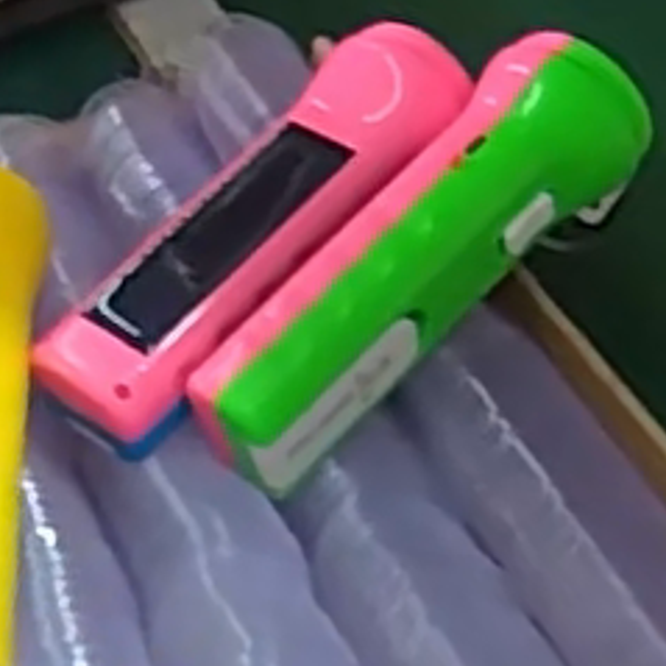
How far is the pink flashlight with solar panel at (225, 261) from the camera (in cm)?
46.2
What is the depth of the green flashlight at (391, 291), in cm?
44.9
